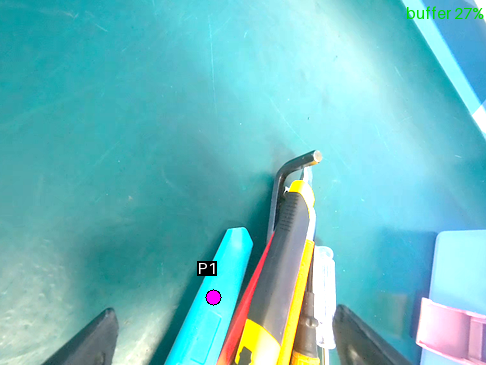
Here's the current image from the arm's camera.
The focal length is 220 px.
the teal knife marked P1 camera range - 131 mm
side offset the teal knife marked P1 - left by 6 mm
